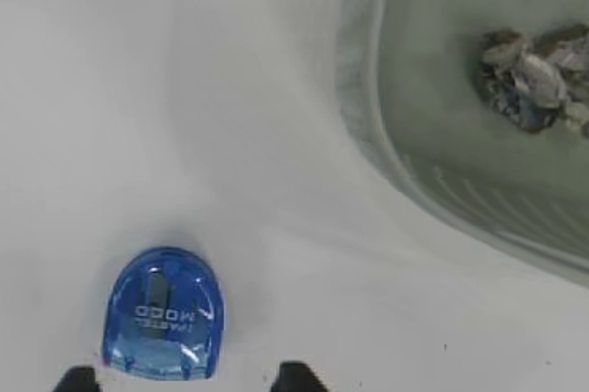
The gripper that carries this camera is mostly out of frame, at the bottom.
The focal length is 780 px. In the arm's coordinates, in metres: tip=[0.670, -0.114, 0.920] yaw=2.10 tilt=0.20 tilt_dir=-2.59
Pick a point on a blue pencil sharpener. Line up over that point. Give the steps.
Blue pencil sharpener: pixel (165, 305)
Where the gripper would land: (175, 211)
Gap right in the image ≈ -0.003 m
Gap up in the image ≈ -0.026 m
Image right, in the arm's axes = (cos(yaw), sin(yaw)) = (cos(2.10), sin(2.10)) = (-0.505, 0.863)
Image up, in the arm's axes = (-sin(yaw), cos(yaw)) = (-0.863, -0.505)
Move = gap right × image right + gap up × image up = -0.003 × (-0.505, 0.863) + (-0.026) × (-0.863, -0.505) = (0.024, 0.011) m
New position = tip + move = (0.670, -0.114) + (0.024, 0.011) = (0.694, -0.103) m
Length of the move = √(0.024² + 0.011²) = 0.026 m
Lined up before the move (within 0.02 m)? 0.026 ≥ 0.02, so no
